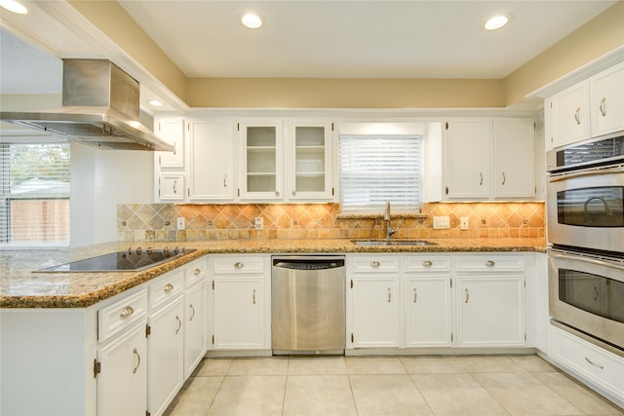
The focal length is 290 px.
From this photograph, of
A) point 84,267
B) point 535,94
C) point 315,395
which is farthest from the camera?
point 535,94

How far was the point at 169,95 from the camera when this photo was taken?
2453 mm

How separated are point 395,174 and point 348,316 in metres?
1.59

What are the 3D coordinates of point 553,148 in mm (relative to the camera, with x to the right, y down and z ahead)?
(1908, -470, 2281)

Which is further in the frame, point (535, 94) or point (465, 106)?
point (465, 106)

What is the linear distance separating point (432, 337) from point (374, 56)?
251 centimetres

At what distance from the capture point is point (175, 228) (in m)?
3.05

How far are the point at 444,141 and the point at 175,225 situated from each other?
288 cm

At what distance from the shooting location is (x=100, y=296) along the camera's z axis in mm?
1173

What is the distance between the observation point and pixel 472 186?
2.83 m

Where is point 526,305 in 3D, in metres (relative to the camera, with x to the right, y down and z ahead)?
(1.86, 0.84, 2.50)

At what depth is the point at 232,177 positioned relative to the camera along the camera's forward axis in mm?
2830

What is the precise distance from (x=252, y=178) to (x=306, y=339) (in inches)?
61.8

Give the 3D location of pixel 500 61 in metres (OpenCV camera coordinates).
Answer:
(1.74, -1.35, 2.65)

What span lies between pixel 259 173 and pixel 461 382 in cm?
242

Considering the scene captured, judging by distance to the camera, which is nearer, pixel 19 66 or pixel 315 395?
pixel 315 395

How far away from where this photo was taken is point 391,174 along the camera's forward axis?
3.19 m

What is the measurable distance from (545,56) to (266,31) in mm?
2356

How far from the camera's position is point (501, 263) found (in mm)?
2504

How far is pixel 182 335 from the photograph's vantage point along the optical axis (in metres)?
2.01

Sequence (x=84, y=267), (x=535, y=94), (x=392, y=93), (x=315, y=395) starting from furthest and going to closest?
(x=392, y=93)
(x=535, y=94)
(x=315, y=395)
(x=84, y=267)

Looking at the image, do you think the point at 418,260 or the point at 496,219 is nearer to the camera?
the point at 418,260

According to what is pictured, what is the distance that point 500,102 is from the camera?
2965 mm
